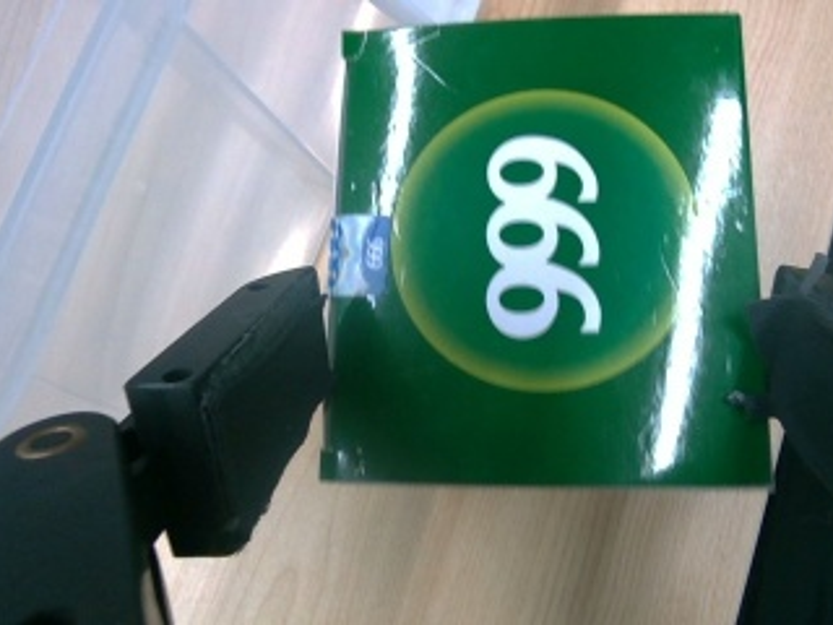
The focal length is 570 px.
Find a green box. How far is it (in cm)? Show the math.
Position in the image: (545, 282)
Endpoints: (331, 250), (753, 250)
Apparent size = 753 - 331 = 422 px
Actual size: about 8.1 cm
Distance = focal length * actual size / apparent size = 570 * 8.1 / 422 = 10.9 cm
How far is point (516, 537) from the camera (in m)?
0.165
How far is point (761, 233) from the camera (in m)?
0.173
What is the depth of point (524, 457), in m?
0.101
